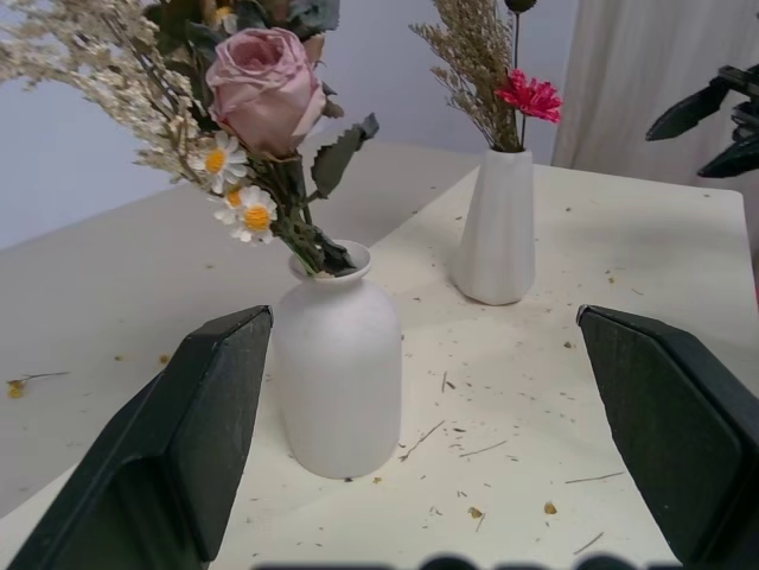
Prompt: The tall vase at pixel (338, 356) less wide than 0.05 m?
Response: Nope.

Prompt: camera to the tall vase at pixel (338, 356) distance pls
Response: About 238 mm from the camera.

